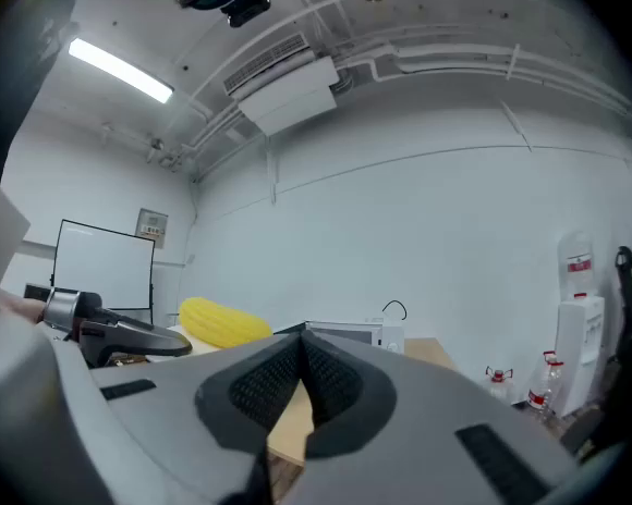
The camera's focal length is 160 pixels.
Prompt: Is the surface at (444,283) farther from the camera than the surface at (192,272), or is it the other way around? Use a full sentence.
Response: When the surface at (444,283) and the surface at (192,272) are compared by camera distance, the farther is the surface at (192,272).

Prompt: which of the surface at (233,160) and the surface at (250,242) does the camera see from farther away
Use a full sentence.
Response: Checking the surface at (233,160) against the surface at (250,242), the farther from the camera turns out to be the surface at (233,160).

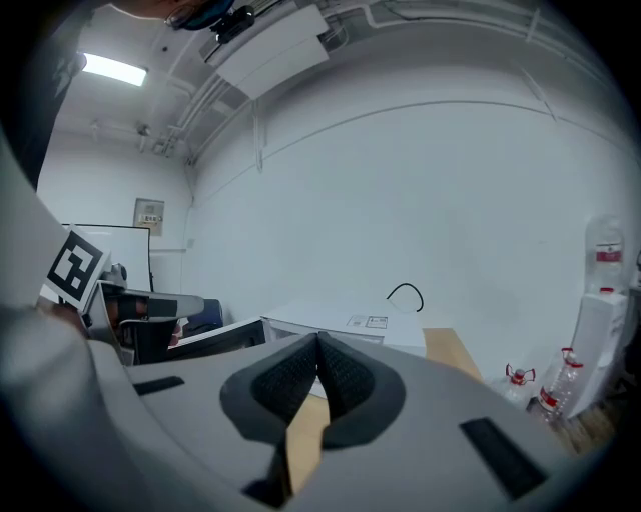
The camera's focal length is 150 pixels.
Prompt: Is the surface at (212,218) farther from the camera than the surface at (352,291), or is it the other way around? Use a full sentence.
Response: When the surface at (212,218) and the surface at (352,291) are compared by camera distance, the farther is the surface at (212,218).

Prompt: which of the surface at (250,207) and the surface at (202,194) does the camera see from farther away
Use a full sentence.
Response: Checking the surface at (250,207) against the surface at (202,194), the farther from the camera turns out to be the surface at (202,194).

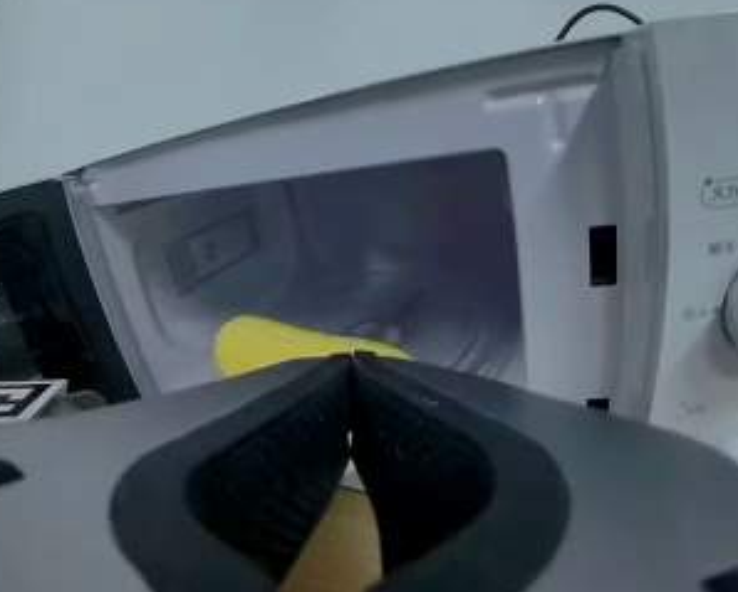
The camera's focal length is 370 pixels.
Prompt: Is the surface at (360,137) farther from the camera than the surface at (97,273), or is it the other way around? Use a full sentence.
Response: When the surface at (360,137) and the surface at (97,273) are compared by camera distance, the farther is the surface at (97,273).

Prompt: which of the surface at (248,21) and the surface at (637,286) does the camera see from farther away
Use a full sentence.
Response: Checking the surface at (248,21) against the surface at (637,286), the farther from the camera turns out to be the surface at (248,21).

